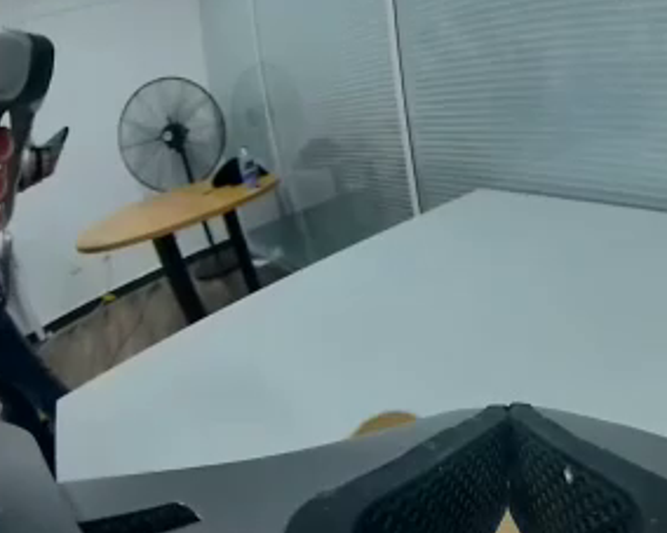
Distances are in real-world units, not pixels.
distance from the spot at pixel (555, 15) to the spot at pixel (278, 374) - 81 centimetres
range the spot at pixel (304, 210) to the spot at pixel (407, 280) - 140 centimetres
nearest to cam (the spot at pixel (571, 313)|the spot at pixel (555, 15)) - the spot at pixel (571, 313)
camera-to-spot at pixel (278, 374) distance - 43 centimetres
farther from lens, the spot at pixel (304, 210) or the spot at pixel (407, 280) - the spot at pixel (304, 210)
the spot at pixel (383, 233) depth (from camera) - 73 centimetres
the spot at pixel (329, 22) distance from viewpoint - 115 centimetres
